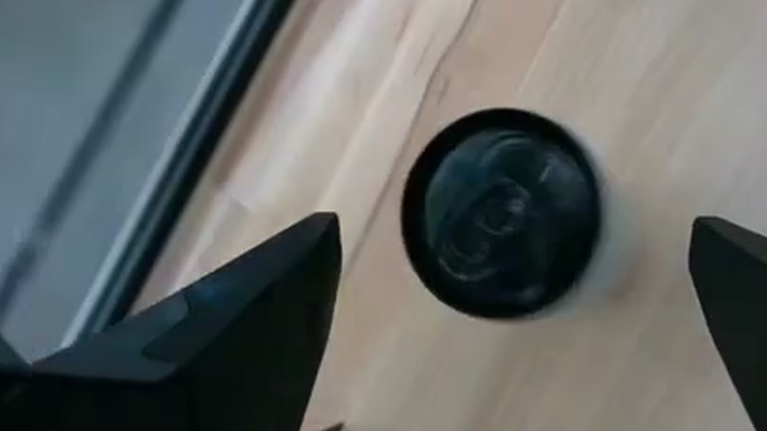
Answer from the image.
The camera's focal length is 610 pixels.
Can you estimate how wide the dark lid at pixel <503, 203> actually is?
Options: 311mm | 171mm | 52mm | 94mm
52mm
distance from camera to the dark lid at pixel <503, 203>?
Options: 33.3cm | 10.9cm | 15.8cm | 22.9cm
15.8cm
